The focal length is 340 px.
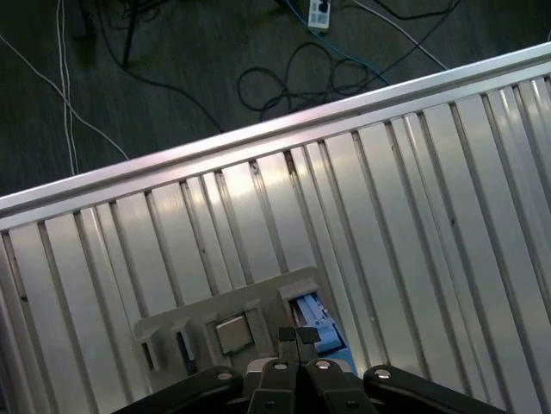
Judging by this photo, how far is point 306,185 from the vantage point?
0.38 m

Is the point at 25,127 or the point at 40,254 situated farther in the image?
the point at 25,127

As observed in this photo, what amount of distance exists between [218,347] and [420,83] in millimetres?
367

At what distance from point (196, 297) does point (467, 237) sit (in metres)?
0.31

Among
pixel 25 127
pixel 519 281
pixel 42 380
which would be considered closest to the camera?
pixel 42 380

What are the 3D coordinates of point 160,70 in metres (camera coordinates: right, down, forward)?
(-0.403, -0.500, 1.210)

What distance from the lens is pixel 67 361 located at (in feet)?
1.20

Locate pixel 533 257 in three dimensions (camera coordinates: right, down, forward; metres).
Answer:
(0.304, 0.054, 0.395)

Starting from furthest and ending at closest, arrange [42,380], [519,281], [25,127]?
1. [25,127]
2. [519,281]
3. [42,380]

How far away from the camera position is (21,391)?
14.26 inches

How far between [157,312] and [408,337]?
27.9cm

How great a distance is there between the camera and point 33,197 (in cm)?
36.6

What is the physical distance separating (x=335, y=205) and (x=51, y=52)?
1.31m

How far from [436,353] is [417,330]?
34 millimetres

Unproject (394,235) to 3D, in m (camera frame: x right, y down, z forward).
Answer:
(0.137, 0.028, 0.384)

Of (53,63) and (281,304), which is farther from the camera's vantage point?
(53,63)

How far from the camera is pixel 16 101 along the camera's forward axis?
47.10 inches

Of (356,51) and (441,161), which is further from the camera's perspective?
(356,51)

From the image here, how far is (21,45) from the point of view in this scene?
3.917 ft

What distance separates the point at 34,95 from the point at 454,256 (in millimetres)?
1408

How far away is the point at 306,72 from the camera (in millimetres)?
1233

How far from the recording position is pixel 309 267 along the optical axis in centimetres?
37.1

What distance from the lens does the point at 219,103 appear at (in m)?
1.21
